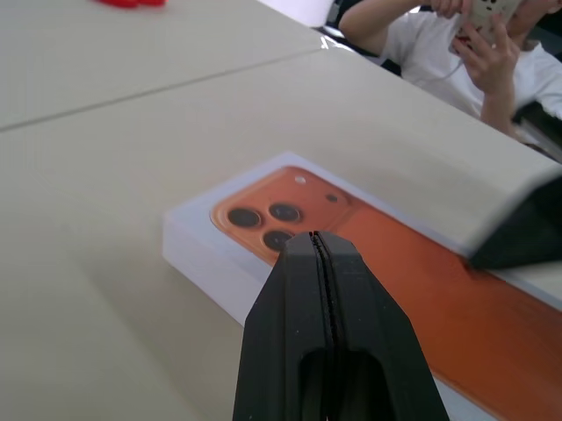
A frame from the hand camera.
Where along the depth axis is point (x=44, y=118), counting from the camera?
0.203 metres
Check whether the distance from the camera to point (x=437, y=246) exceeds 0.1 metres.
Yes
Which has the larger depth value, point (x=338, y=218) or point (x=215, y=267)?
Point (x=338, y=218)
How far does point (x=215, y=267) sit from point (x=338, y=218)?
0.066 metres
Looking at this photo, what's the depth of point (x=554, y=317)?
0.140 metres
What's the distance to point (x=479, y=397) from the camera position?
0.109 metres
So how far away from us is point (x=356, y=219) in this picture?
0.174 metres
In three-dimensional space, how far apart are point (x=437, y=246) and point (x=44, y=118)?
0.232 metres
